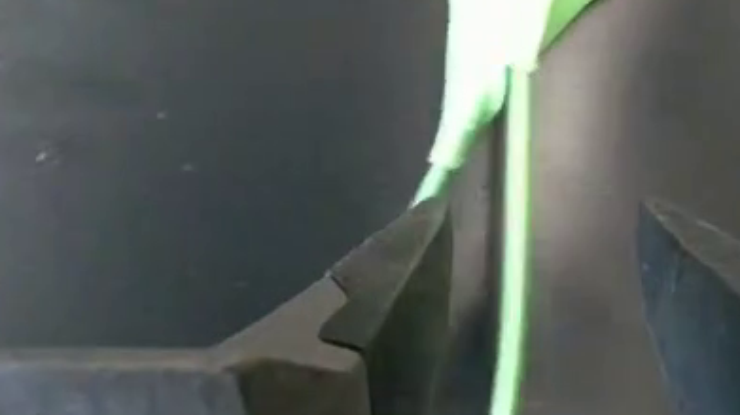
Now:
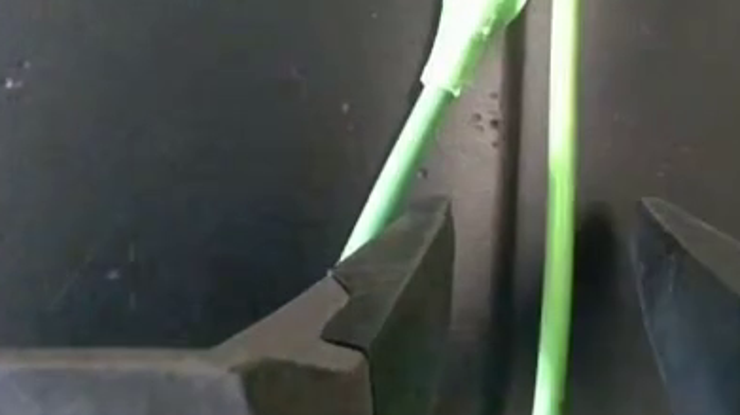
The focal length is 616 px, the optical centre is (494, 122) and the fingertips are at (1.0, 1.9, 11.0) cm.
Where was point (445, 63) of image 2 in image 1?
[445, 148]
